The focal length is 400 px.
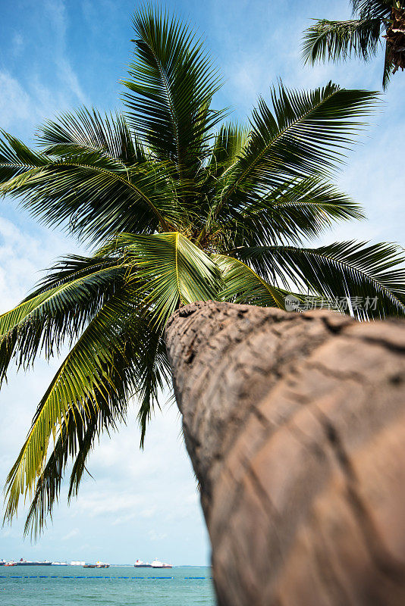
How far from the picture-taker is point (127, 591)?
59781 millimetres

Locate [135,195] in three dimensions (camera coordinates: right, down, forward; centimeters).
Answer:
(-84, -135, 498)

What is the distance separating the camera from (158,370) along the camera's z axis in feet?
22.0

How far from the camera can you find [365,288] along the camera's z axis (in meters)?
5.55

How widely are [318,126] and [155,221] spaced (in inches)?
96.2

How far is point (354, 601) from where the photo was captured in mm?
337

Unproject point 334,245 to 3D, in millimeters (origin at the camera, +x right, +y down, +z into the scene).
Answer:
(1871, -814, 5629)

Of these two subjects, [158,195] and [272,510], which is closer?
[272,510]

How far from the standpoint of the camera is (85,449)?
572 centimetres

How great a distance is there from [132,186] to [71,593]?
68.3m

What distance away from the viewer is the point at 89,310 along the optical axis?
18.1ft

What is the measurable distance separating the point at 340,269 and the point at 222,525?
5543mm

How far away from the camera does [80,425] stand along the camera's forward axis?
5.36m

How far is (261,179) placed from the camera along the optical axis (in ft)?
18.1

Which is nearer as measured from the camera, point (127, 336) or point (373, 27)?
point (127, 336)

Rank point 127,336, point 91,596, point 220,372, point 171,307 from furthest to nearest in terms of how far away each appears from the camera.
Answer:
1. point 91,596
2. point 127,336
3. point 171,307
4. point 220,372

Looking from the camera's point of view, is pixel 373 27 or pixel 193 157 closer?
pixel 193 157

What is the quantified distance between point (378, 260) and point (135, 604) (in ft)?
158

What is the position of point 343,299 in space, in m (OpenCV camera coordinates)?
(2.02, -0.05, 5.65)

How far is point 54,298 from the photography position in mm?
4586

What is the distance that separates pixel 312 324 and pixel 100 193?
16.0ft

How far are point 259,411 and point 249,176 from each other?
5.24 m

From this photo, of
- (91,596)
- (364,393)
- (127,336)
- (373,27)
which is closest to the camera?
(364,393)
